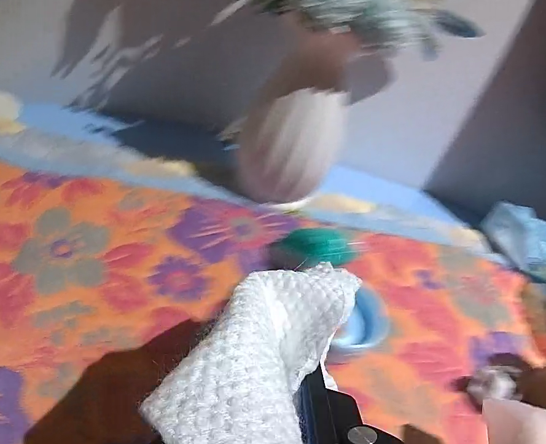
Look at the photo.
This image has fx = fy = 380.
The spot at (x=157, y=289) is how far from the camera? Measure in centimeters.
22.9 centimeters
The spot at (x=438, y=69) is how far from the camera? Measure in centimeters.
41.1 centimeters
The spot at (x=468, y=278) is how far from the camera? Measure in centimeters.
35.9 centimeters
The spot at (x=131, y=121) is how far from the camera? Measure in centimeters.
40.7 centimeters
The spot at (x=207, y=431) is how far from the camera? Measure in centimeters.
6.7 centimeters
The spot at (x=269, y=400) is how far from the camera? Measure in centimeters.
7.5 centimeters
